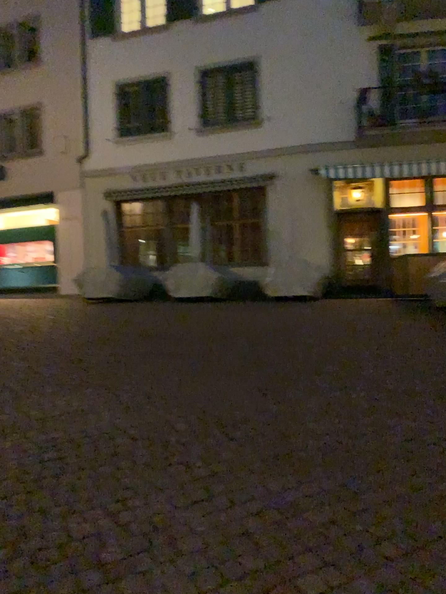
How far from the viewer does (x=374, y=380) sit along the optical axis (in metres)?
4.31

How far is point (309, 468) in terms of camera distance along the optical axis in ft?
8.79

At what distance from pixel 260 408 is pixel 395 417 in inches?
37.5

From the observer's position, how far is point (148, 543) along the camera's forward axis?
6.77 feet

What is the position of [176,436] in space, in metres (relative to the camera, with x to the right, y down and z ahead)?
(-0.29, 0.95, 3.20)

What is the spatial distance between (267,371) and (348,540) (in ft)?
8.87

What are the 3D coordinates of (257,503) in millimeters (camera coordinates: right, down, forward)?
(170, 1013, 2350)

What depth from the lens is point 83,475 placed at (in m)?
2.68

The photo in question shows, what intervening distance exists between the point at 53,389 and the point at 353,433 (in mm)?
2633

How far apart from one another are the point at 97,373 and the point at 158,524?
2837mm

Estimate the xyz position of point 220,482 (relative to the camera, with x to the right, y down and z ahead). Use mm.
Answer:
(-7, 997, 2564)

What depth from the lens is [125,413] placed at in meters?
3.69

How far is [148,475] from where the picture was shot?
2.66 metres

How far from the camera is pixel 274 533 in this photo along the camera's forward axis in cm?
210

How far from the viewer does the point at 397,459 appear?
9.02 feet

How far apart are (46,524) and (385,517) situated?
59.8 inches

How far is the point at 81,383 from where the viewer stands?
15.0 feet
